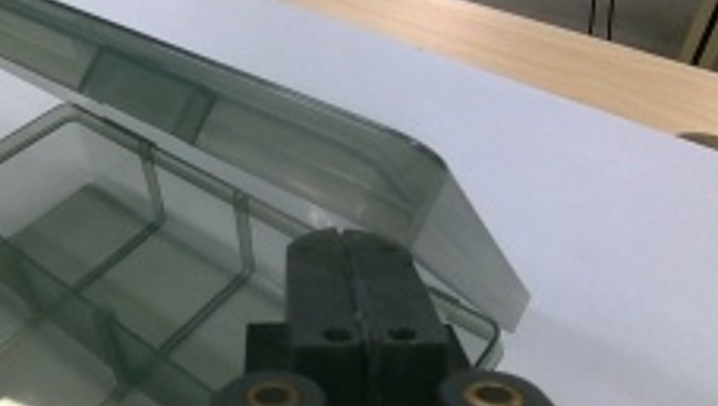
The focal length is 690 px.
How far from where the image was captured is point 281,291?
254mm

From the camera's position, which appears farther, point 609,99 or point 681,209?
point 609,99

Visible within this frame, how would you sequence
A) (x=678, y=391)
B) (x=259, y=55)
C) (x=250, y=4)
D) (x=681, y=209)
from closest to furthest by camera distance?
(x=678, y=391)
(x=681, y=209)
(x=259, y=55)
(x=250, y=4)

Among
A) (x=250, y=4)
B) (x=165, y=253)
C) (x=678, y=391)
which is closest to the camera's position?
(x=678, y=391)

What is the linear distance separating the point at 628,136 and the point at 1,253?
0.893 ft

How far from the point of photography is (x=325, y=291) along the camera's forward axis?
0.292ft

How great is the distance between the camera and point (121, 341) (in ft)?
0.66

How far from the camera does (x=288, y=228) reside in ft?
0.77

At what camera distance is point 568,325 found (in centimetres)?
25.0

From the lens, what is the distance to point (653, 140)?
12.95 inches

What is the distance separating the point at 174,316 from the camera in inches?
9.63

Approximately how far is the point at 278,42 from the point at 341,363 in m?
0.33

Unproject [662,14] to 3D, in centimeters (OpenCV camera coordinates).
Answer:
(64.0, -40.0, 156.1)

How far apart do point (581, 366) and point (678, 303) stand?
5.0 cm

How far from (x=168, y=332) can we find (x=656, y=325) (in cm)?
17.3

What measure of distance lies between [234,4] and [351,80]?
0.353ft

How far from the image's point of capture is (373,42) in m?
0.39

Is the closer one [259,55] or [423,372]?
[423,372]

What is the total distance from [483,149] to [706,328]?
118mm

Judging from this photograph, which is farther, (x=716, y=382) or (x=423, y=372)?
(x=716, y=382)

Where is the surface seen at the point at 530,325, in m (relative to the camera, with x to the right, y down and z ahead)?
(0.060, 0.044, 0.249)

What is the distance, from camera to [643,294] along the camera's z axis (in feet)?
0.86

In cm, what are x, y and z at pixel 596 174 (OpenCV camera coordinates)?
(10.2, -1.2, 31.1)
